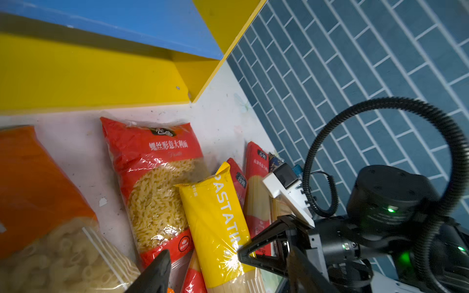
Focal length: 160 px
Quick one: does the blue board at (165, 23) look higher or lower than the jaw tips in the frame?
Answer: higher
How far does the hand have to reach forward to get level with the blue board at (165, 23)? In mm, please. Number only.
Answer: 258
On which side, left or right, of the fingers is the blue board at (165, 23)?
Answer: left
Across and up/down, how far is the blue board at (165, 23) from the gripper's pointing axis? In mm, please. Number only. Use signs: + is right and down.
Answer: [-94, -151]
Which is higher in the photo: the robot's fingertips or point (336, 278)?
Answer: the robot's fingertips
